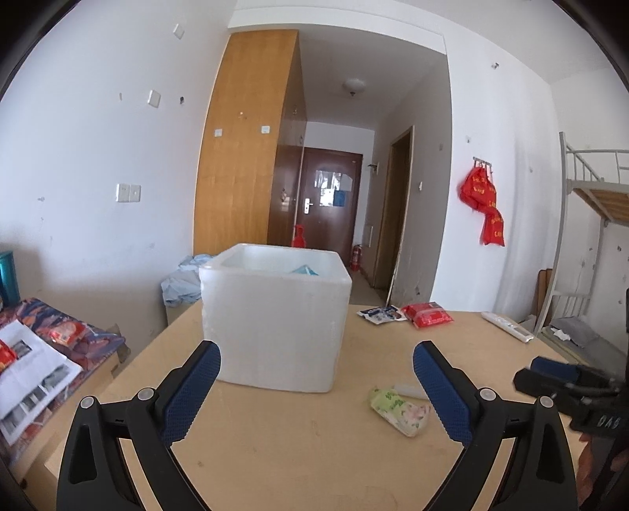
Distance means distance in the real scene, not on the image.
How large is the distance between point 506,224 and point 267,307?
2.15 metres

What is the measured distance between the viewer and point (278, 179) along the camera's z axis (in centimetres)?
183.3

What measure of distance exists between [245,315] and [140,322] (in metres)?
1.22

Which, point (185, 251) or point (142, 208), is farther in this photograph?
point (185, 251)

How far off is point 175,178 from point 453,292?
2165 millimetres

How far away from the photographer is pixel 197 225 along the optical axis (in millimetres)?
1645

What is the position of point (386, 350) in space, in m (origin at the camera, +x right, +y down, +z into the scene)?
(0.130, 0.141, 0.419)

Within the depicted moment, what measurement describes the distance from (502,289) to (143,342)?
2.75m

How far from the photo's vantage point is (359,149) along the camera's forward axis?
3.80 metres

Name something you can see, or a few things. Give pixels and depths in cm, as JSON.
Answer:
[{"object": "wooden table", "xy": [314, 452], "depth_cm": 20.4}, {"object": "white foam box", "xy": [274, 315], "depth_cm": 26.1}]

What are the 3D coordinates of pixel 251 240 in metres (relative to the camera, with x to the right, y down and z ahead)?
(-0.469, -0.237, 1.691)

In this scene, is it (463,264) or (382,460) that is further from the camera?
(463,264)

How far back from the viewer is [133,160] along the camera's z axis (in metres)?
0.83

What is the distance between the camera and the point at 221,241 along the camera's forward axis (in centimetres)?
168.4

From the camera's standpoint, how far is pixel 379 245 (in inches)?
123.09

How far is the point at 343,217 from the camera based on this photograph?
411.4 centimetres

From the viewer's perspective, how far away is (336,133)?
12.229 ft

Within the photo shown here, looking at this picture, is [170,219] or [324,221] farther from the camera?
[324,221]
